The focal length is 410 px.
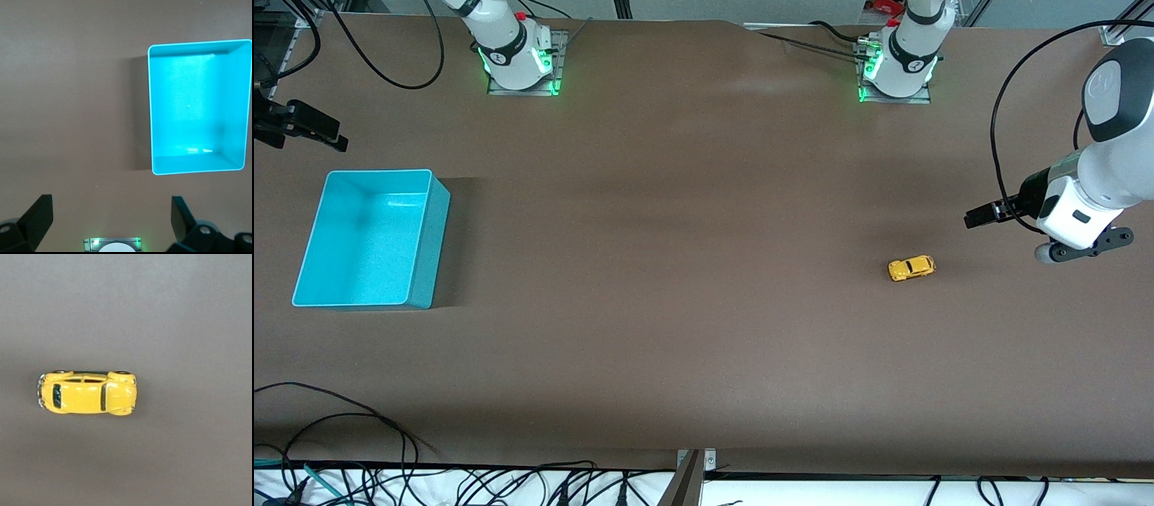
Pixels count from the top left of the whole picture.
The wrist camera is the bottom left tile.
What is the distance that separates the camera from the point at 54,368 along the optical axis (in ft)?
1.490

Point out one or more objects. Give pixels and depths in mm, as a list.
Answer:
- car (87, 392): 424 mm

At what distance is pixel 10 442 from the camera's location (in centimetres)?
46.6

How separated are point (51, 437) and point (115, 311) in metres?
0.162

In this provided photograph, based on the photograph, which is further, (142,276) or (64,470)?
(64,470)

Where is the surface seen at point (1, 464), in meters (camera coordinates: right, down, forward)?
(-0.149, 0.102, 0.471)

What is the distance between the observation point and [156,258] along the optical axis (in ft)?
1.439

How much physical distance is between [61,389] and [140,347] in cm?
10.1

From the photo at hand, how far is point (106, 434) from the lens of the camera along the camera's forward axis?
0.473 m

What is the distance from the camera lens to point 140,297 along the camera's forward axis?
0.445 metres

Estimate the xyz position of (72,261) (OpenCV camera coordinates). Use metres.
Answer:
(-0.057, -0.123, 0.433)

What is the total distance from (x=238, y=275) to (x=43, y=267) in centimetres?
20.7

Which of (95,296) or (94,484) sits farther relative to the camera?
(94,484)

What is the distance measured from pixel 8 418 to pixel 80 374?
101 millimetres

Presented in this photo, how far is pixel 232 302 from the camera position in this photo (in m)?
0.454

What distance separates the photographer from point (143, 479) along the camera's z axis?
488mm

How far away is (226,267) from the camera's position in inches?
17.55
